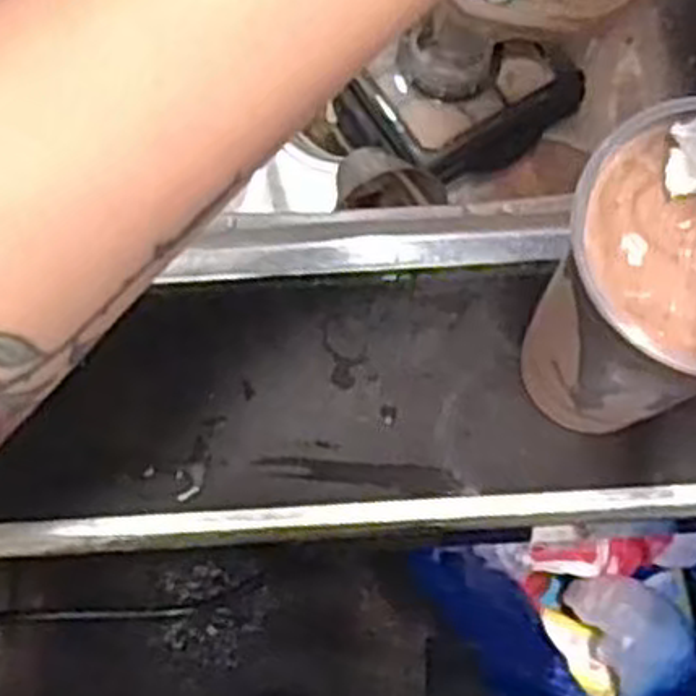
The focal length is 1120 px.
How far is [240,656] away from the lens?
128.6 centimetres

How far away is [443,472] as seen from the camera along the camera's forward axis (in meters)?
0.487

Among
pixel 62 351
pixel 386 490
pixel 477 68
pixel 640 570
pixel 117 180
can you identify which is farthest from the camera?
pixel 640 570

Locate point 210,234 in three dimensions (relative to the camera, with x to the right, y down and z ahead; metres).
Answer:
(-0.065, -0.053, 0.521)

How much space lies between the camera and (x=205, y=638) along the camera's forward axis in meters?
1.280

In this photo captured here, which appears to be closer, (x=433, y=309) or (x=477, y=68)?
(x=433, y=309)

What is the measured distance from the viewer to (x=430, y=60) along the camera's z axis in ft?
2.413

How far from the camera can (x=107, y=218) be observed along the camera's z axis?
0.182 meters

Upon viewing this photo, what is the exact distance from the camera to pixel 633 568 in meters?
0.932

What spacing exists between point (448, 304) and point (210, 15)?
0.343m

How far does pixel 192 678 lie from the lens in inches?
50.19

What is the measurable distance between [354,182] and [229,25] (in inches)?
20.56

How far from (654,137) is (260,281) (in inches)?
7.89

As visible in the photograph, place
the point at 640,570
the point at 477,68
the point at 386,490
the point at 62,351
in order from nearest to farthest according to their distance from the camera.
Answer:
1. the point at 62,351
2. the point at 386,490
3. the point at 477,68
4. the point at 640,570

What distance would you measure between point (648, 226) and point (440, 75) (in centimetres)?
39.4

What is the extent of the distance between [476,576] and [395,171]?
321 mm

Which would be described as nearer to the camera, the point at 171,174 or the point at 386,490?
the point at 171,174

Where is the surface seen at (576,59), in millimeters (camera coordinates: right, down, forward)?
(144, -183, 726)

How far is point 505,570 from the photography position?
0.837 meters

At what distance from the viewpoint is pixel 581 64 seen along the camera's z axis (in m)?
0.729

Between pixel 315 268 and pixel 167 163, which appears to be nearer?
pixel 167 163

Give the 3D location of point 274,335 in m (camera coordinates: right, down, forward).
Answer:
(-0.033, -0.006, 0.501)

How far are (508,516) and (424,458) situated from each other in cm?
4.5
